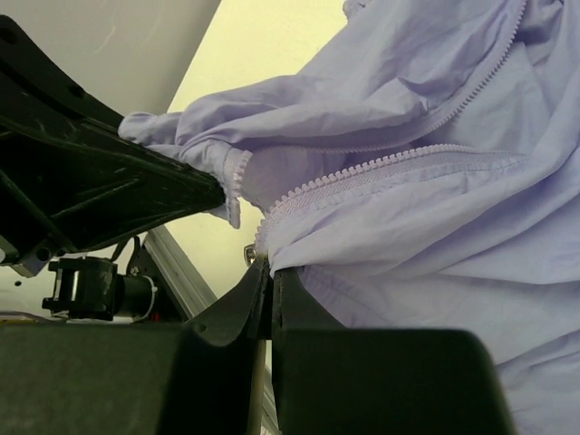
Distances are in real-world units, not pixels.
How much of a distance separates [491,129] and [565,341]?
0.500ft

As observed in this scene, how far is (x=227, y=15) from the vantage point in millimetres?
624

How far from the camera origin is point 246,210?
470mm

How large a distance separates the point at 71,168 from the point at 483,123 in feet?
0.90

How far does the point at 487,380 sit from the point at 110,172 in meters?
0.17

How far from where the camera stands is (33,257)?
0.17 m

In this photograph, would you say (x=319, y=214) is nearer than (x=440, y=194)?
Yes

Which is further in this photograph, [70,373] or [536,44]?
[536,44]

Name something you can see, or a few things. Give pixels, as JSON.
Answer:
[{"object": "slider", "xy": [249, 256]}, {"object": "jacket", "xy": [426, 227]}, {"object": "zip teeth", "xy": [291, 195]}]

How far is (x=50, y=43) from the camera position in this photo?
58.0 cm

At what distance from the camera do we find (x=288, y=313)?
8.5cm

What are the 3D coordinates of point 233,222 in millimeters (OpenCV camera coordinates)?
(-28, 0, 174)

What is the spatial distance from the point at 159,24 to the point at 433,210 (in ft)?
2.24

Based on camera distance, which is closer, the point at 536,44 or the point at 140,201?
the point at 140,201

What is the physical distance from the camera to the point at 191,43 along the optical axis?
70.2 cm

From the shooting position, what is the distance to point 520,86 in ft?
0.86

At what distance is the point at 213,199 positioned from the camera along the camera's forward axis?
6.54 inches

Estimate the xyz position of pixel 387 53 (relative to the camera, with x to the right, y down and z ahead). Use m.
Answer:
(0.070, -0.123, 0.256)
